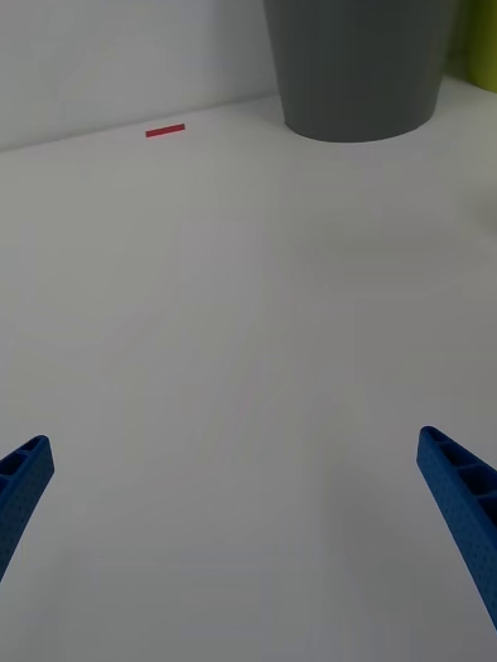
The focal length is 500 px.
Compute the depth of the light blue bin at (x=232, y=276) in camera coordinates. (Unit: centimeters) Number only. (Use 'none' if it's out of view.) none
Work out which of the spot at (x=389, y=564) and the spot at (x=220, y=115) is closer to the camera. spot at (x=389, y=564)
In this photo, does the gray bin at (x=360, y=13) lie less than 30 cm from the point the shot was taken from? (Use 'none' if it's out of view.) no
